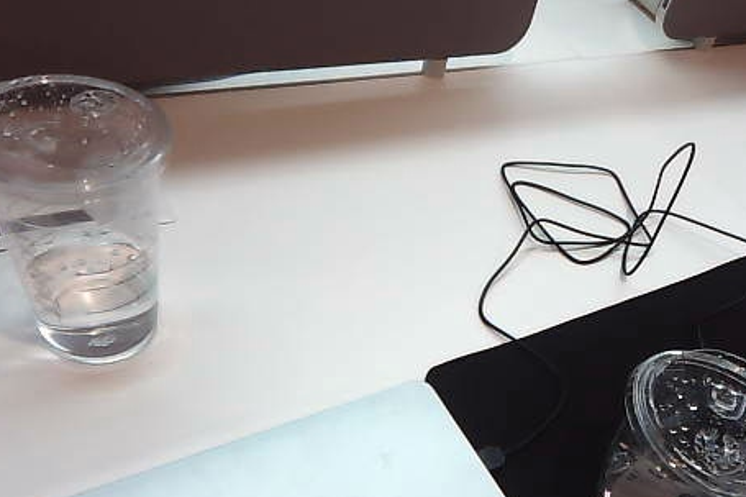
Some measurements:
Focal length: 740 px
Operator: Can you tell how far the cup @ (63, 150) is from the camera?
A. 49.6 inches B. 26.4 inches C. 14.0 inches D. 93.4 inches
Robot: C.
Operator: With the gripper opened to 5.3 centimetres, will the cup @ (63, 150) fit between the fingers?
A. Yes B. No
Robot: B.
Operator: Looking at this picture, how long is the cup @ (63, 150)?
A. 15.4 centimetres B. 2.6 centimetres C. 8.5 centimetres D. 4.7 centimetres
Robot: A.
